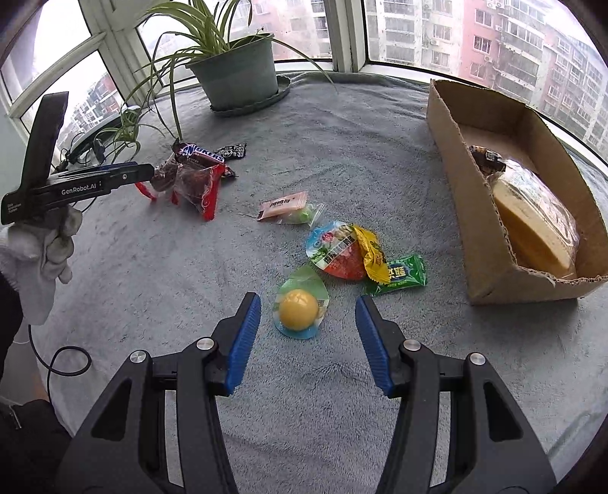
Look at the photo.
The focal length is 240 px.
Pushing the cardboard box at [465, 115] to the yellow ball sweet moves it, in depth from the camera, closer
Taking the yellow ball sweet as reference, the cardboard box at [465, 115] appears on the right side in the photo.
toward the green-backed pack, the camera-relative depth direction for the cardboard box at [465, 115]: closer
